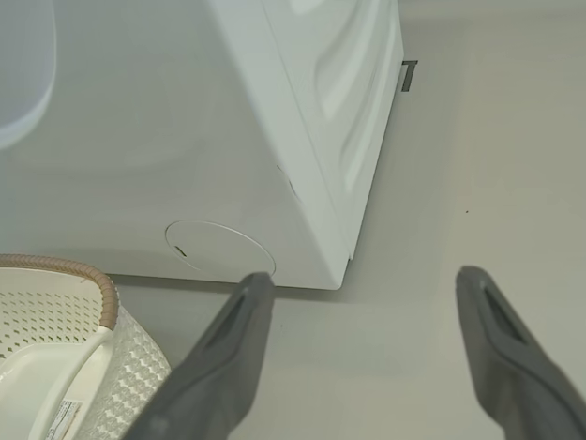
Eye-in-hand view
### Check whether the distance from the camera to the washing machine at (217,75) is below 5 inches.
No

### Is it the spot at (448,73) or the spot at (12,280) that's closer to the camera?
The spot at (12,280), I think.

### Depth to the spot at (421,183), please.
The spot at (421,183) sits about 21.8 inches away.

